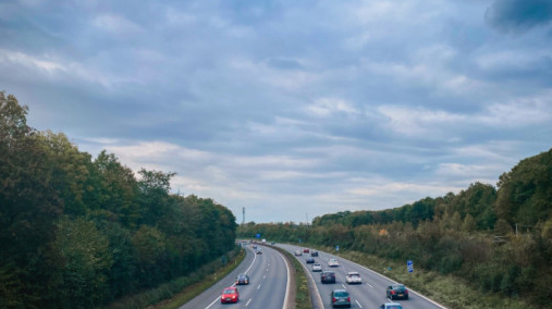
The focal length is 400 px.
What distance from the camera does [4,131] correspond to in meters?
26.4

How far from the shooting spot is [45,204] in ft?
80.9

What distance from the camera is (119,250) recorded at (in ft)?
127

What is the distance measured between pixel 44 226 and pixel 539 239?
31535 mm

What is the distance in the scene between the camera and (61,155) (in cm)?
3989

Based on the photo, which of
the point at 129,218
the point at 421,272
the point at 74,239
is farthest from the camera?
the point at 129,218

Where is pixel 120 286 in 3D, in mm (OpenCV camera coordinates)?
(-15589, 13301, 39980)

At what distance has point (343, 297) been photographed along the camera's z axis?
31541 millimetres

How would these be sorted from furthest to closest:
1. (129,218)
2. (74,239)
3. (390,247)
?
(390,247) → (129,218) → (74,239)

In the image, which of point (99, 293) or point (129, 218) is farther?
point (129, 218)

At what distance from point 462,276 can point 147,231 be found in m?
36.1

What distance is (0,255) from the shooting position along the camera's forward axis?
76.5 feet

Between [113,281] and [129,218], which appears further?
[129,218]

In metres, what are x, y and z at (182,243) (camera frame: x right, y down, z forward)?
(-14.76, 14.08, 63.08)

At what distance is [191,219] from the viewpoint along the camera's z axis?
76.9 meters

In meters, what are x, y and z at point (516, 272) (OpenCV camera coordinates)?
(16.78, 8.25, 27.06)

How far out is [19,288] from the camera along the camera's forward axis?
2353cm

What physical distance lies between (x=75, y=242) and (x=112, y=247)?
7.95m

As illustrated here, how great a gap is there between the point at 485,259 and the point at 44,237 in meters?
34.2

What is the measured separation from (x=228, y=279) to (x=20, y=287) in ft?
126

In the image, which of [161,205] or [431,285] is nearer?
[431,285]

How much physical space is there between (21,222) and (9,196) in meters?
1.64

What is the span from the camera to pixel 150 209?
6194cm
